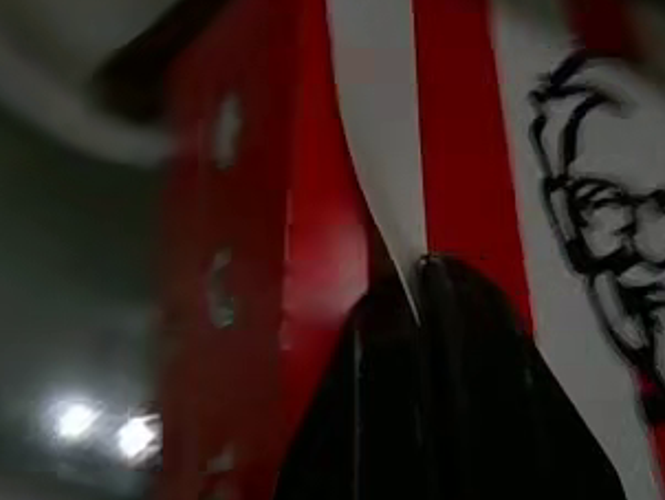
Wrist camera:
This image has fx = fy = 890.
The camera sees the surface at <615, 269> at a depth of 5.3 in.
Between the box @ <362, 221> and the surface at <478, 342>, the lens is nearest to the surface at <478, 342>.
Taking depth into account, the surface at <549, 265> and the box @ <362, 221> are 1.2 in apart.
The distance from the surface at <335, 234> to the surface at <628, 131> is 2.4 in.
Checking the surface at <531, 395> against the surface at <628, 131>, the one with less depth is the surface at <531, 395>.
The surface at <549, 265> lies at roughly 5.1 in from the camera.
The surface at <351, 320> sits 3.9 in from the camera.
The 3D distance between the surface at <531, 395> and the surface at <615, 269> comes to 2.3 in.
